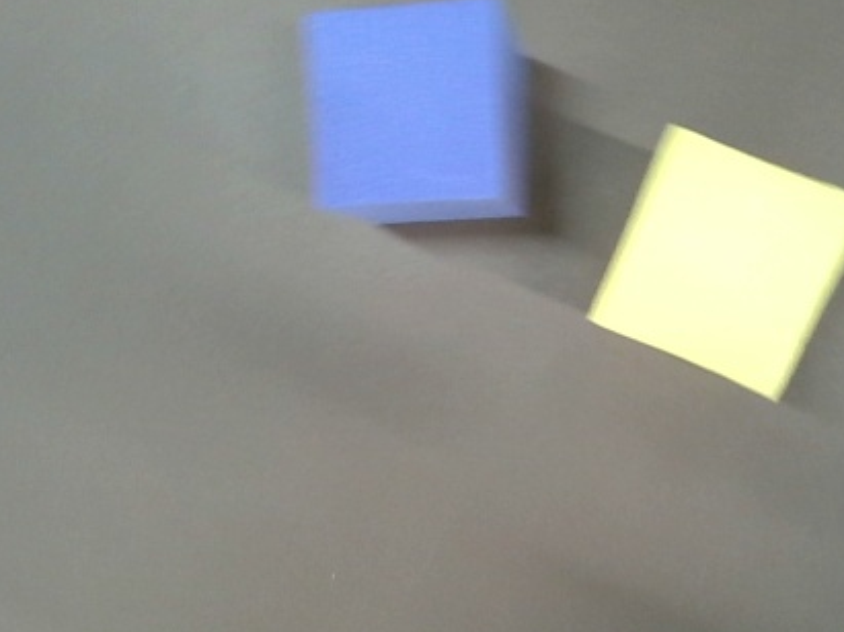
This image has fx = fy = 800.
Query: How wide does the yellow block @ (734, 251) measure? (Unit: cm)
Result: 6.3 centimetres
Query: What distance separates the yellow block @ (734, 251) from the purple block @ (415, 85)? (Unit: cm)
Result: 10.9 centimetres
